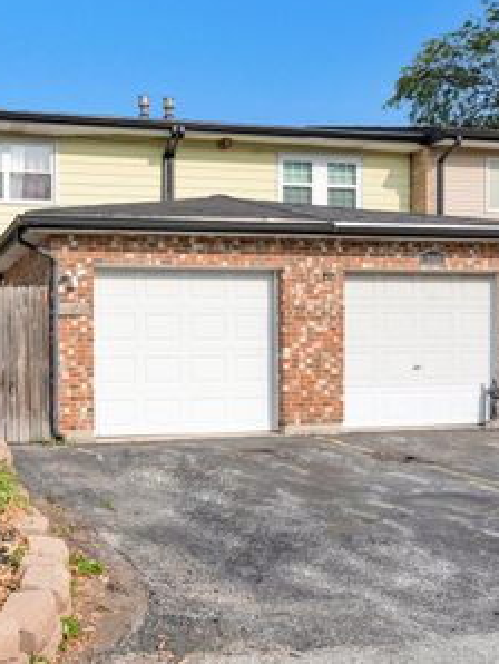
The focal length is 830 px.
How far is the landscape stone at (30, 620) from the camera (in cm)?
399.8
